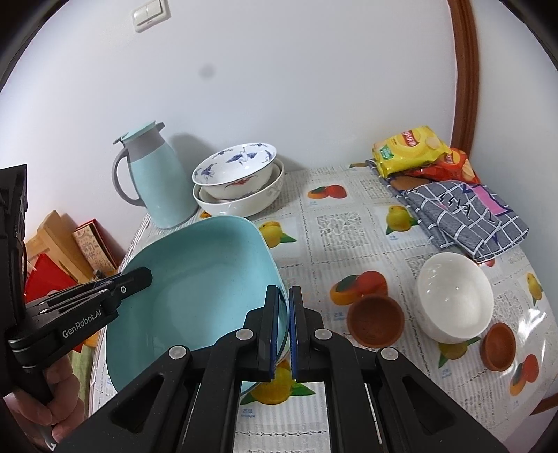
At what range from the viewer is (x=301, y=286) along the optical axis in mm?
300

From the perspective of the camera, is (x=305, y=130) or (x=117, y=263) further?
(x=117, y=263)

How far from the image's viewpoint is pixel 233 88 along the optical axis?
0.388 metres

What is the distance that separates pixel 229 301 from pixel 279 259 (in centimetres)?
19.6

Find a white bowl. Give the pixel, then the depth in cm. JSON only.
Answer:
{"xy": [453, 300], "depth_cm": 23.1}

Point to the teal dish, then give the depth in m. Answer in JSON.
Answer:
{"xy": [195, 293], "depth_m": 0.155}

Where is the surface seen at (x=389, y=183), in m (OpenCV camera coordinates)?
(0.239, -0.122, 0.433)

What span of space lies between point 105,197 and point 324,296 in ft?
2.325

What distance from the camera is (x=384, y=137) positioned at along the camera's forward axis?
19.36 inches

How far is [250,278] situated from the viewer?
149mm

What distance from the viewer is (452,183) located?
336 millimetres

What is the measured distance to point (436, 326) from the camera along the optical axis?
170 millimetres

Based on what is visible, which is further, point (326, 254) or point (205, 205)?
point (205, 205)

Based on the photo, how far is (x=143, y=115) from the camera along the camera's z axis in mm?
385

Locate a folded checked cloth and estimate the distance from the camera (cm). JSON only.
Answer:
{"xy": [467, 216], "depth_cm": 29.6}

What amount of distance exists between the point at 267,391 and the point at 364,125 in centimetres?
58.5

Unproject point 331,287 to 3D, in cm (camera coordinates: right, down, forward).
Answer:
(6.7, 7.0, 29.2)

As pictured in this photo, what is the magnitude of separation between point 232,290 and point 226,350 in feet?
0.280

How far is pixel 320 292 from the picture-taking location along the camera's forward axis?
0.950 feet

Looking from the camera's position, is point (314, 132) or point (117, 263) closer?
point (314, 132)
